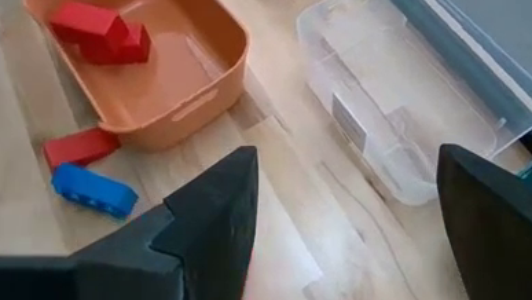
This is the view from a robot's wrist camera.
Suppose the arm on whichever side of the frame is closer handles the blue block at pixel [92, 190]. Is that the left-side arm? yes
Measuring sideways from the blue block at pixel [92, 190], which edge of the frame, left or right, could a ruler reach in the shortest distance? left
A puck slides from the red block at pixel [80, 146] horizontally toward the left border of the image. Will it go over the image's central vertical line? no
